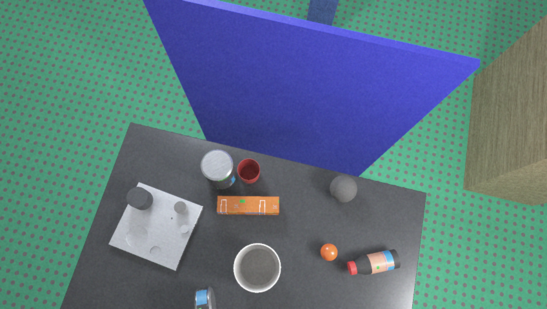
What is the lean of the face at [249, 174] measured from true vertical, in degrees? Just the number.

90

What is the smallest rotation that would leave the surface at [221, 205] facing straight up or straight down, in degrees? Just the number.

0

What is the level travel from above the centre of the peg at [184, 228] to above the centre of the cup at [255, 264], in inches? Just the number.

7.8

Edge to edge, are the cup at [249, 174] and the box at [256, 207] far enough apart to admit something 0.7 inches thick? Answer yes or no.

yes

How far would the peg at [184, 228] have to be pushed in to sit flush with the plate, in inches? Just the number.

0.4

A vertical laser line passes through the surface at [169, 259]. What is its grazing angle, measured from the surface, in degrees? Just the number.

90

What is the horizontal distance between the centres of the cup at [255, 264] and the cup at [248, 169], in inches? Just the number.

9.0

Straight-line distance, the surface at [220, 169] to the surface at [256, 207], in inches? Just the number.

5.1

